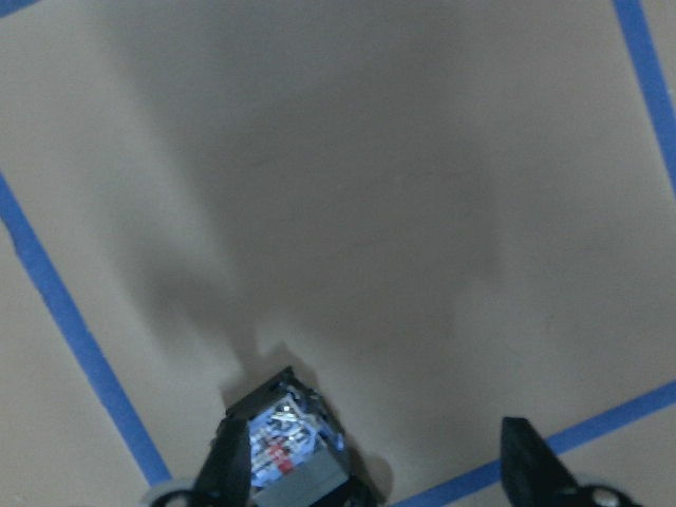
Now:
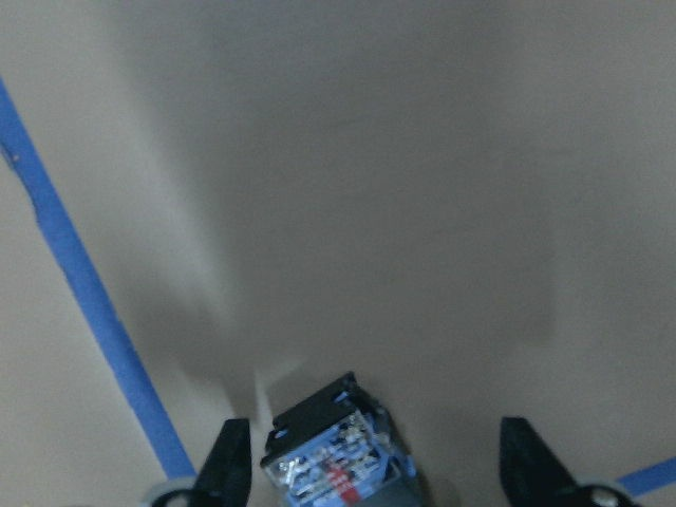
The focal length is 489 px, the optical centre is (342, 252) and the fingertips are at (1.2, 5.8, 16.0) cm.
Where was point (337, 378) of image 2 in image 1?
[278, 372]
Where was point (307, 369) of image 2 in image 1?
[254, 365]
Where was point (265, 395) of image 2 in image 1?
[219, 390]
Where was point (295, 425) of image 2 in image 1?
[240, 412]
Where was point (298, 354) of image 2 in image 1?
[245, 353]
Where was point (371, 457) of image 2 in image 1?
[302, 433]
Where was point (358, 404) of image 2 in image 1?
[292, 391]
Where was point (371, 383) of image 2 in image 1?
[308, 375]
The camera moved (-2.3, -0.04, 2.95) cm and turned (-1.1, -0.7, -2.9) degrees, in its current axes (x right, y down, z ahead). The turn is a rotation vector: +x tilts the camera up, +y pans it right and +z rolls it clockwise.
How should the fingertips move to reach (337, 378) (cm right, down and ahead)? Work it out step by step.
In image 1: (278, 372)
Lens distortion: small
Corrected for the turn = (278, 372) rotated by (1.1, 0.7, 2.9) degrees = (279, 359)
Parallax in x = 279 - 337 = -58 px
Pixels from centre = 279 - 342 = -63 px
Depth = (focal length * move right - pixels from centre * move ahead) / parallax = (489 * (-2.3) - (-63) * 2.95) / (-58) = (-1124.7 - (-185.85)) / (-58) = -938.85 / (-58) = 16.2 cm
Right of the camera = (x - centre x) * depth / focal length = (337 - 342) * 16.2 / 489 = -0.2 cm
Down from the camera = (y - centre y) * depth / focal length = (378 - 252) * 16.2 / 489 = 4.2 cm
From the fingertips = (right, down, depth) - fingertips = (-0.2, 4.2, 16.2) - (1.2, 5.8, 16.0) = (-1.4, -1.6, 0.2) cm
Between the fingers? maybe
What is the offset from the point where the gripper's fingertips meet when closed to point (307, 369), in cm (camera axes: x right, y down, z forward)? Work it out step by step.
In image 1: (254, 365)
Lens distortion: small
Corrected for the turn = (254, 365) rotated by (1.1, 0.7, 2.9) degrees = (255, 351)
Parallax in x = 255 - 307 = -52 px
Pixels from centre = 255 - 342 = -87 px
Depth = (focal length * move right - pixels from centre * move ahead) / parallax = (489 * (-2.3) - (-87) * 2.95) / (-52) = (-1124.7 - (-256.65)) / (-52) = -868.05 / (-52) = 16.7 cm
Right of the camera = (x - centre x) * depth / focal length = (307 - 342) * 16.7 / 489 = -1.2 cm
Down from the camera = (y - centre y) * depth / focal length = (369 - 252) * 16.7 / 489 = 4.0 cm
From the fingertips = (right, down, depth) - fingertips = (-1.2, 4.0, 16.7) - (1.2, 5.8, 16.0) = (-2.4, -1.8, 0.7) cm
Between the fingers? no
